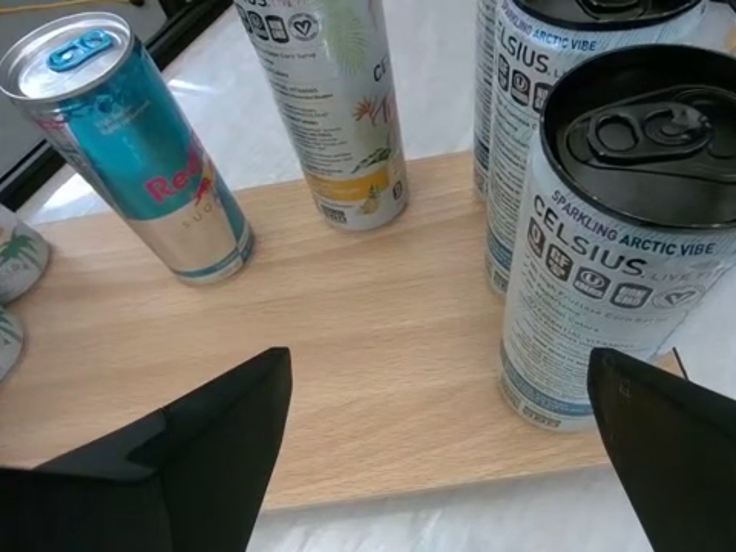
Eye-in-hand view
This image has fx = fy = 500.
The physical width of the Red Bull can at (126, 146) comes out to 5.1 cm.
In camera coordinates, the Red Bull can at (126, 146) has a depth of 19.8 cm.
